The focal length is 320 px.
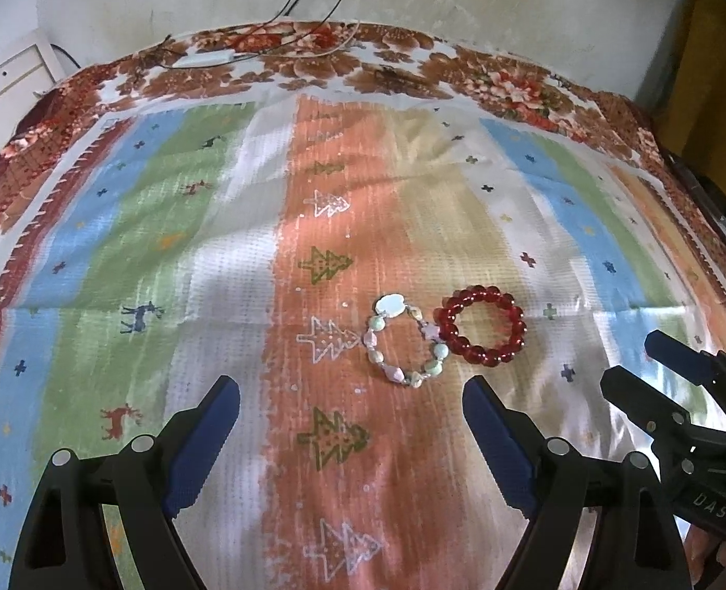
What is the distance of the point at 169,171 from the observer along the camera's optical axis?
0.994ft

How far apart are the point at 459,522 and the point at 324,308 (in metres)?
0.173

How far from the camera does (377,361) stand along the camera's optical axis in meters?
0.207

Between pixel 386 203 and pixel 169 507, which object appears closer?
pixel 169 507

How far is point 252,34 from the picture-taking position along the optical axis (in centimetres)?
56.4

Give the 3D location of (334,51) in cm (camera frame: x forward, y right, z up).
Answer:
(56.5, -5.9, 54.6)

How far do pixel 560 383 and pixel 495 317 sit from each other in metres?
0.078

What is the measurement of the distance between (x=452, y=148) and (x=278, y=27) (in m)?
0.605

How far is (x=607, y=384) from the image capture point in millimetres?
117

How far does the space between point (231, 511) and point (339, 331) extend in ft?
0.454

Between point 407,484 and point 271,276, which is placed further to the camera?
point 271,276

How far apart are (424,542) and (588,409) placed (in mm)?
164

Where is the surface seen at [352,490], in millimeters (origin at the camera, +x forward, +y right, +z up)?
(158, -5, -111)

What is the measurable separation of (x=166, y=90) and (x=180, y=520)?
68.1cm

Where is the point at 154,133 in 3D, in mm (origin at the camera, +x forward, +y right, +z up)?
(356, -306, 240)

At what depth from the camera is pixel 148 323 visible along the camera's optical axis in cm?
19.6

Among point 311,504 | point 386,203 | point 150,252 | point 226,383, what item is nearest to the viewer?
point 226,383

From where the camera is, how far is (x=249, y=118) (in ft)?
1.245

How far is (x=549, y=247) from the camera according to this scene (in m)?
0.298

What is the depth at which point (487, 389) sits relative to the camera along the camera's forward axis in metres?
0.101

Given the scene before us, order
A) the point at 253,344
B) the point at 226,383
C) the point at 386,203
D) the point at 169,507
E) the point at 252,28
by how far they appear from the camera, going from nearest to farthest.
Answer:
1. the point at 169,507
2. the point at 226,383
3. the point at 253,344
4. the point at 386,203
5. the point at 252,28

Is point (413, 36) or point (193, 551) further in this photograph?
point (413, 36)

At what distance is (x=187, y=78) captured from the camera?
47.8 centimetres
